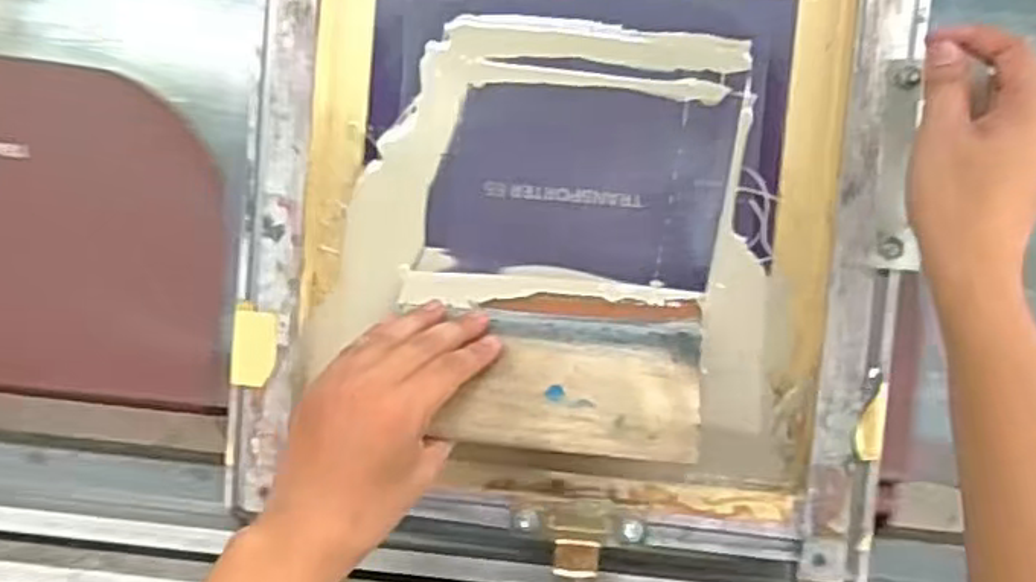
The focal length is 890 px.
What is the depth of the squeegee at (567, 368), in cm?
50.6
